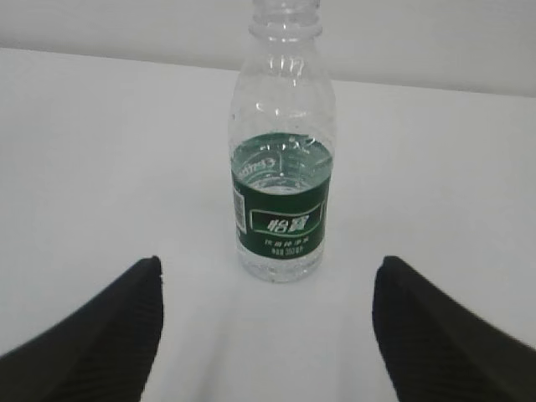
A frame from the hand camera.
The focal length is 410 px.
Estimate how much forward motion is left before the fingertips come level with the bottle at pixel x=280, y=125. 79 millimeters
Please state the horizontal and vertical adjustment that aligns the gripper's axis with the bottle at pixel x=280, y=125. Right: 8 millimeters and up: 22 millimeters
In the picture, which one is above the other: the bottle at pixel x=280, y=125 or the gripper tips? The bottle at pixel x=280, y=125
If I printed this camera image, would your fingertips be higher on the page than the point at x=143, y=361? Yes
